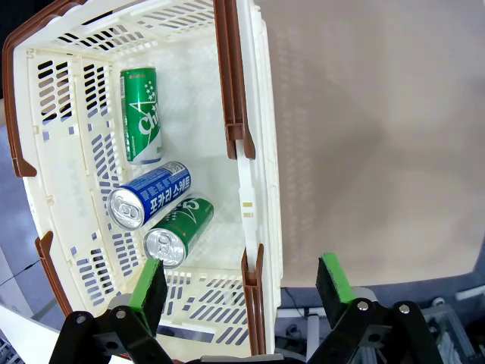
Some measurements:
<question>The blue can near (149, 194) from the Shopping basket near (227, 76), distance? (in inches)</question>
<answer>roughly 7.3 inches</answer>
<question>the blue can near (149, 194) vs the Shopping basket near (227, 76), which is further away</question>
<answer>the blue can</answer>
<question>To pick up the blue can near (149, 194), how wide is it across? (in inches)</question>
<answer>roughly 1.9 inches</answer>
